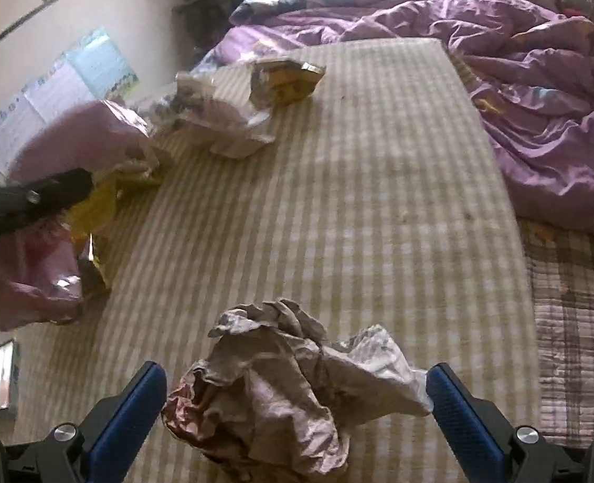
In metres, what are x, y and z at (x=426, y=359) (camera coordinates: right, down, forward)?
(0.056, 0.049, 0.124)

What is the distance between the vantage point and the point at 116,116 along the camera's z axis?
14.2 cm

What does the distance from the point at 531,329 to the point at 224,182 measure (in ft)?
0.69

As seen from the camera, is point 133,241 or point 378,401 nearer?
point 378,401

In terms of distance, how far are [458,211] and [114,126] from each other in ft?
0.61

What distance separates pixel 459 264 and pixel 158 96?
1.372 feet

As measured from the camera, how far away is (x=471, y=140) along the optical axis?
0.19 metres

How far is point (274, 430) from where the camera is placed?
0.297 feet

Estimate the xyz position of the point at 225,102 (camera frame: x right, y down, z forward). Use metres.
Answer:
(-0.051, -0.103, 0.217)

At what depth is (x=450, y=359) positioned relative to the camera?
120 millimetres

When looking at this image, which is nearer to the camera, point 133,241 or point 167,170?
point 133,241

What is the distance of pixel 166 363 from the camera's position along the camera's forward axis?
156 millimetres

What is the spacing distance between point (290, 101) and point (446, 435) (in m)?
0.27

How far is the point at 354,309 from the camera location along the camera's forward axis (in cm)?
14.6

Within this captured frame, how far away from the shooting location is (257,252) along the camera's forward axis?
0.593 ft

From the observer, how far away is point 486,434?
0.06 meters

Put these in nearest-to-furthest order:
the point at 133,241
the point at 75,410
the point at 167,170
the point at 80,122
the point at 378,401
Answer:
the point at 378,401 → the point at 80,122 → the point at 75,410 → the point at 133,241 → the point at 167,170
